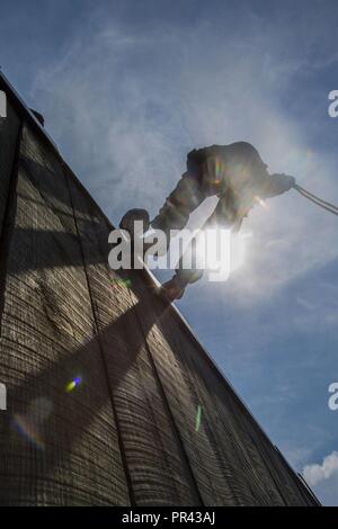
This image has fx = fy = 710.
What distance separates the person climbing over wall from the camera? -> 475 centimeters
